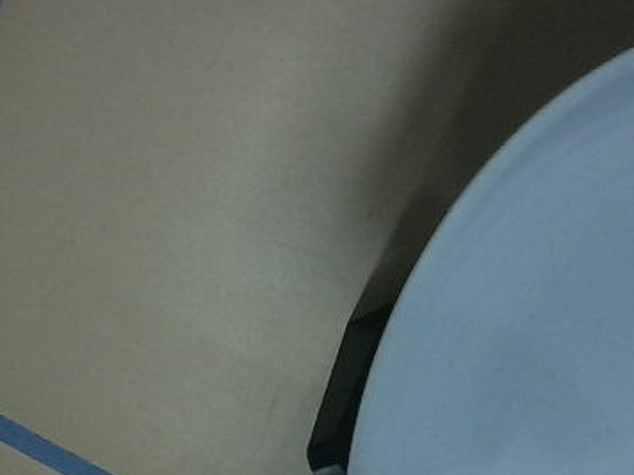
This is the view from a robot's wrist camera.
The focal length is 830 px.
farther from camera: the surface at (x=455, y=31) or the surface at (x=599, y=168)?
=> The surface at (x=455, y=31).
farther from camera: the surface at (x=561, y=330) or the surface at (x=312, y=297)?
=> The surface at (x=312, y=297).
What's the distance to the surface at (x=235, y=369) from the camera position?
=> 25.5 cm.
